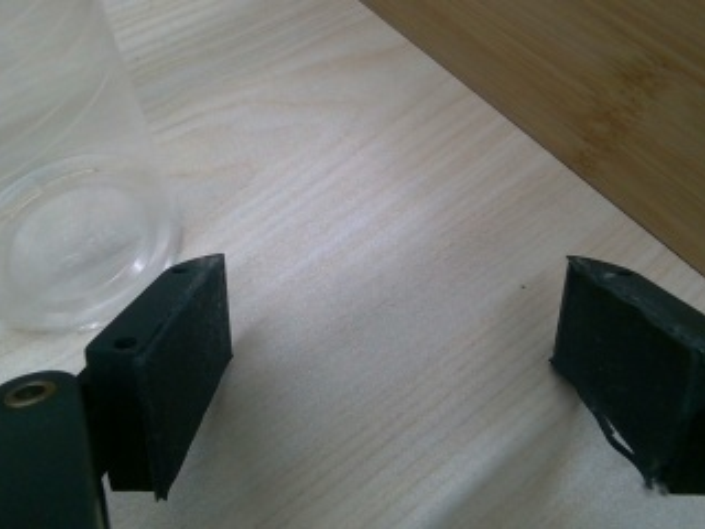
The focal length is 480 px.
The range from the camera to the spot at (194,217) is 0.122 m.
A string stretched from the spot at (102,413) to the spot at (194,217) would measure 0.070 m.
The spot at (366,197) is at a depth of 0.125 m.
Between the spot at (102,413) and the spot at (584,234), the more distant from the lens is the spot at (584,234).
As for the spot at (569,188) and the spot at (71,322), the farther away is the spot at (569,188).
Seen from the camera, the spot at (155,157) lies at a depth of 0.131 m.
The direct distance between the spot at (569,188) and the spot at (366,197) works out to 0.053 m.
